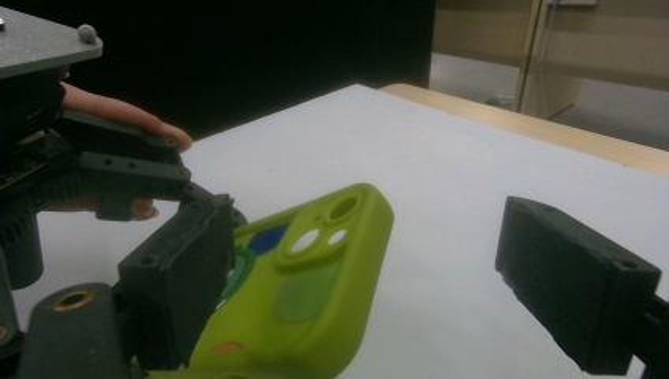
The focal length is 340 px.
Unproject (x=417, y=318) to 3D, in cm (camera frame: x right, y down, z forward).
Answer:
(5.2, 8.0, 21.3)

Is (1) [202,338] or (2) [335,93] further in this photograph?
(2) [335,93]

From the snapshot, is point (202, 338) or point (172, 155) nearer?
point (202, 338)

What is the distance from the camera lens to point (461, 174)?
33.8cm

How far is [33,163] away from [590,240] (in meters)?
0.190

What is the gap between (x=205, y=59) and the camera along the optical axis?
0.853m

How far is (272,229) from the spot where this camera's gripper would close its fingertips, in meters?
0.052

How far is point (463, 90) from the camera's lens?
222.3 centimetres

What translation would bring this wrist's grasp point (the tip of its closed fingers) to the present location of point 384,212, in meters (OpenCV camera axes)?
(0.008, 0.001, 0.007)

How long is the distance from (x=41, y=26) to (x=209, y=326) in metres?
0.118

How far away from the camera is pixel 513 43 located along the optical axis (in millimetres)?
1533

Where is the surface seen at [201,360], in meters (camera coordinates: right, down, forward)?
(-0.041, 0.052, 0.104)

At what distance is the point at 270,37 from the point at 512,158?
81.8 cm

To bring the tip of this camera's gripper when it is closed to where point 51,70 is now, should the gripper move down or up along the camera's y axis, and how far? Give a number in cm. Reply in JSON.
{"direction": "up", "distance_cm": 4.9}

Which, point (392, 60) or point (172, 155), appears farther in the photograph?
point (392, 60)

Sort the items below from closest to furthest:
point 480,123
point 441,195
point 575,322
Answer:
point 575,322
point 441,195
point 480,123

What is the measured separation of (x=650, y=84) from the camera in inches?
48.70

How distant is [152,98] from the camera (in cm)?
77.7

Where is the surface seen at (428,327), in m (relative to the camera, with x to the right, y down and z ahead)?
(0.057, 0.083, 0.207)

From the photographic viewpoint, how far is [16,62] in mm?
104

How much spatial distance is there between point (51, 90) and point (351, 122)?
0.367 metres

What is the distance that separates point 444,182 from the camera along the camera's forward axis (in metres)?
0.330

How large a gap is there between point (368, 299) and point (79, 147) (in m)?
0.157

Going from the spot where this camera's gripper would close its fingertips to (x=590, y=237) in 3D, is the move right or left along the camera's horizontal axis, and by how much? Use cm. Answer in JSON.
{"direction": "right", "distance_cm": 4.6}

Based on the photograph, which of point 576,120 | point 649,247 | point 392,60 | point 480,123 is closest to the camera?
point 649,247

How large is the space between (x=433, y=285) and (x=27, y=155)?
0.228 meters

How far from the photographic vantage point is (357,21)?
1.136 metres
